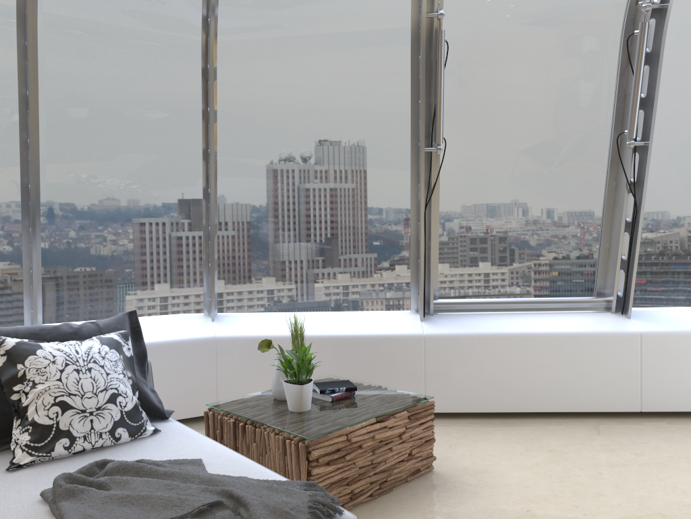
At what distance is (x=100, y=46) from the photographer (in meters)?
3.99

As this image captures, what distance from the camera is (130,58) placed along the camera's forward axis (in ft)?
13.4

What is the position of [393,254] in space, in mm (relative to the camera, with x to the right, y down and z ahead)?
(382, -40, 4738)

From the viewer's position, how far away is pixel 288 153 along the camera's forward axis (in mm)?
4527

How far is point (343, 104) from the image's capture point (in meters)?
4.39

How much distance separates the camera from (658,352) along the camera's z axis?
4271 millimetres

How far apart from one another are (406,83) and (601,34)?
1381 millimetres

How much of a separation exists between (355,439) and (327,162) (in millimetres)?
2281

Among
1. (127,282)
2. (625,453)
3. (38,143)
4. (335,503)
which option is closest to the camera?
(335,503)

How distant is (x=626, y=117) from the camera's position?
166 inches

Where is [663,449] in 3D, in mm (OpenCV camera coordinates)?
(1958, 1169, 3683)

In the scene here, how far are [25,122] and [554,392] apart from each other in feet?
13.3

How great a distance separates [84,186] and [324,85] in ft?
6.08

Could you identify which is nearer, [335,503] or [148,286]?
[335,503]

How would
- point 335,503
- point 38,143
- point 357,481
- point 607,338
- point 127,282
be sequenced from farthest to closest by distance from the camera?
point 127,282, point 607,338, point 38,143, point 357,481, point 335,503

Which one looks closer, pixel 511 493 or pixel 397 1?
pixel 511 493

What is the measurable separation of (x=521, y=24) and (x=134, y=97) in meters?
2.74

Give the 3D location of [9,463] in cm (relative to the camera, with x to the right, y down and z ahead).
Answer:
(-132, 80, 234)

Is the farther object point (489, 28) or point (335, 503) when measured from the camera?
point (489, 28)

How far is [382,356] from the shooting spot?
14.4 feet

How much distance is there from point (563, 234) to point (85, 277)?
362 cm

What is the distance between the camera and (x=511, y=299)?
15.3 feet

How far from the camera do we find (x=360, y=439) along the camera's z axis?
2956mm
